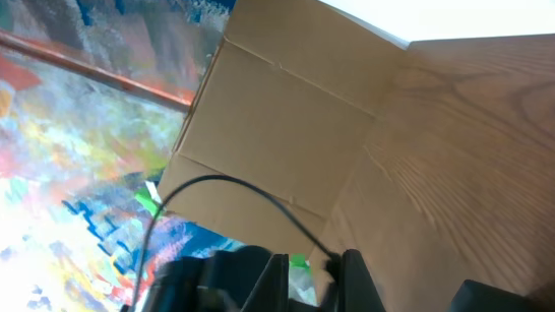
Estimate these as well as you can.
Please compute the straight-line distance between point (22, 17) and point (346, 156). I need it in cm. roughly 103.5 cm
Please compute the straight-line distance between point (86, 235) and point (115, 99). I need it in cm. roughly 50.8 cm
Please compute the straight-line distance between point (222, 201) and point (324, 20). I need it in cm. roughly 65.4 cm
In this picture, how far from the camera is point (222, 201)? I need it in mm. roughly 1116 mm
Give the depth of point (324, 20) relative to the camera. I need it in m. roughly 0.945 m
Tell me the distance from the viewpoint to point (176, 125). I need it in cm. roughly 105.5 cm
